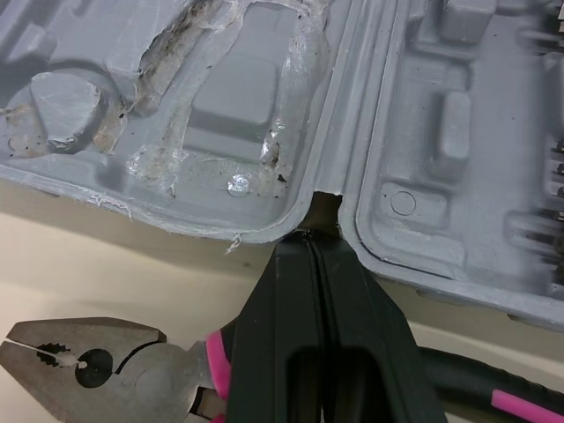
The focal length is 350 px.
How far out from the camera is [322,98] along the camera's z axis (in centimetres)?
11.1

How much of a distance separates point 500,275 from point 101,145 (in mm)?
125

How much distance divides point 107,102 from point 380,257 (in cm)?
10.3

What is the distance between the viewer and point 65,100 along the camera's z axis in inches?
4.51

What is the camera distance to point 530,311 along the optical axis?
79 mm

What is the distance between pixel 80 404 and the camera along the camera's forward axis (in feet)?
0.29

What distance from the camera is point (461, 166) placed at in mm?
100

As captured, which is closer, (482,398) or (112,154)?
(482,398)

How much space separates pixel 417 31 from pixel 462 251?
74mm

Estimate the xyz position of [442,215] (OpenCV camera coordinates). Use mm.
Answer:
(45, 1, 97)

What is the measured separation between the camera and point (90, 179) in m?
0.10

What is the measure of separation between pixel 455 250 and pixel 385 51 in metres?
0.07

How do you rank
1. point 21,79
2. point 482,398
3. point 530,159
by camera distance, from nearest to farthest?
point 482,398
point 530,159
point 21,79

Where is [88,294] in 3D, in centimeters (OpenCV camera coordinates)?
(-5.8, 2.5, 10.3)

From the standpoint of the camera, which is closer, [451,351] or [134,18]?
[451,351]

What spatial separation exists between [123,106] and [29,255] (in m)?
0.06

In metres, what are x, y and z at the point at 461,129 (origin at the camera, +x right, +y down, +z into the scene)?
(0.054, -0.025, 0.103)

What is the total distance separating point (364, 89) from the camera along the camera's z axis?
0.11m

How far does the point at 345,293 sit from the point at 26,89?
12.8 cm

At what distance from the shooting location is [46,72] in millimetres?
118

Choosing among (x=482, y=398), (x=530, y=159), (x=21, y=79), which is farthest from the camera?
(x=21, y=79)

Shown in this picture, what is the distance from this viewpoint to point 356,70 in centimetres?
11.4

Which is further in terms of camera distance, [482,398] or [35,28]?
[35,28]
